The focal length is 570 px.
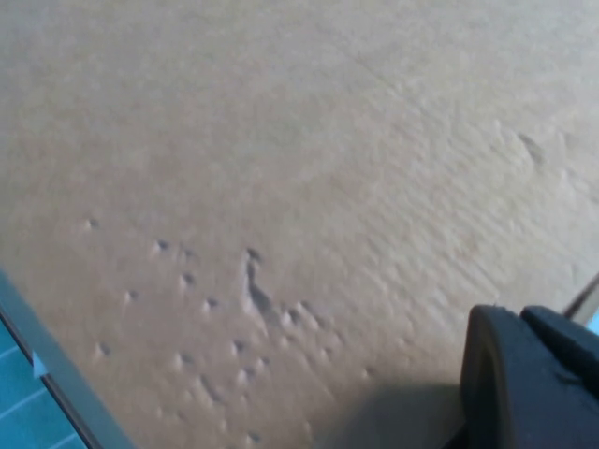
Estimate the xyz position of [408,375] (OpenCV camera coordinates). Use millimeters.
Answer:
(26, 32, 127)

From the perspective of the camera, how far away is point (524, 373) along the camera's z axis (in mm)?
89

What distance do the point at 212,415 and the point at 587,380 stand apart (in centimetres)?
7.3

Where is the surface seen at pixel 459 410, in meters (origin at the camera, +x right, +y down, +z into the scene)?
(0.035, 0.038, 0.122)

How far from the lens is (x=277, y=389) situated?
0.409 ft

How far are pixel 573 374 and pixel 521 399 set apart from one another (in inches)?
0.55

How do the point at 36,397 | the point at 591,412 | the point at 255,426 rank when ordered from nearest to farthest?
the point at 591,412
the point at 255,426
the point at 36,397

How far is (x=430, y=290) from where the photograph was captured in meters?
0.139

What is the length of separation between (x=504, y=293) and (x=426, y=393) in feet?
0.110

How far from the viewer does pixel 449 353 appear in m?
0.130

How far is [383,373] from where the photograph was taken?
0.127m

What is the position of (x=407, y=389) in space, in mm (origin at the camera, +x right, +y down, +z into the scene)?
(25, 35, 125)

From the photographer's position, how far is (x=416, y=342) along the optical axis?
0.131m

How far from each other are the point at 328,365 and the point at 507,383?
0.049 meters

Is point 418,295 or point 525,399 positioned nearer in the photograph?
point 525,399

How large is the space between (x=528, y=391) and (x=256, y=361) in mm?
62

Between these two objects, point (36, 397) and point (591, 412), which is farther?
point (36, 397)

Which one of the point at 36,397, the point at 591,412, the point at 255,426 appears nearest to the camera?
the point at 591,412

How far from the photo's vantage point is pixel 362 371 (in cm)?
12.7

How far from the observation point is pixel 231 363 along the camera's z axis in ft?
0.419

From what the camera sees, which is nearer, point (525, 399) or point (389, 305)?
point (525, 399)

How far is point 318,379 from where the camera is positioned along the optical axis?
12.6 centimetres
